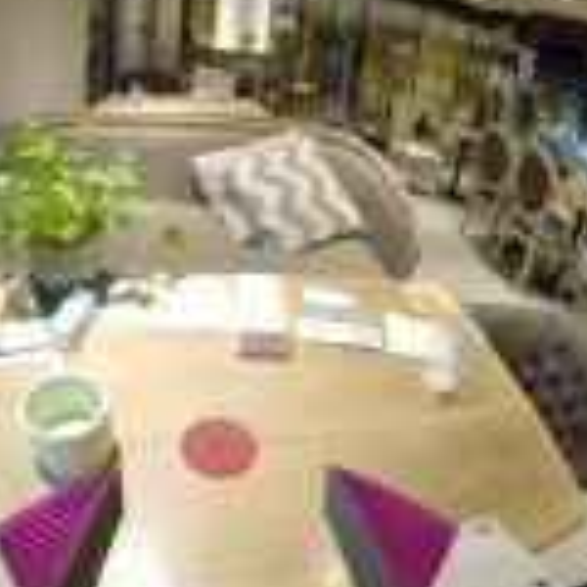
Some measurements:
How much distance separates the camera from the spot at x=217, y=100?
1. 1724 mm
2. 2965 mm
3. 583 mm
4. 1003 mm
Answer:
2
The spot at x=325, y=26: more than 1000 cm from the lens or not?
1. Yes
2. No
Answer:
2
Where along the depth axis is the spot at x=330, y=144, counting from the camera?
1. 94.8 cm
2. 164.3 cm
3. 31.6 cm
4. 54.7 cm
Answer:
2
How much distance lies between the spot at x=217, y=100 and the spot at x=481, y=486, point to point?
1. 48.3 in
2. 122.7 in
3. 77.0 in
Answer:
2
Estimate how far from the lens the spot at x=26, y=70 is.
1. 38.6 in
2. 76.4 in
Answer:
2
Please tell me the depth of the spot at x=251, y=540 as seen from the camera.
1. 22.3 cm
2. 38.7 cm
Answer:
2
